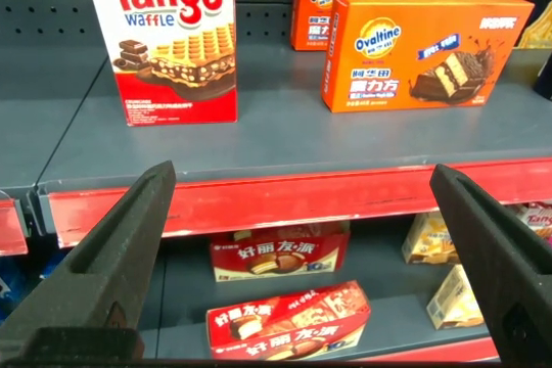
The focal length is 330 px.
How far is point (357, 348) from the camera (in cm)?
55.2
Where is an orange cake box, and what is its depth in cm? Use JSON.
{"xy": [418, 52], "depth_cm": 29.9}
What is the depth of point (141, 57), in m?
0.258
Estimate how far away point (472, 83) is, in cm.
32.8
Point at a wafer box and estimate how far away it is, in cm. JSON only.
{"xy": [168, 36], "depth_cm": 25.1}
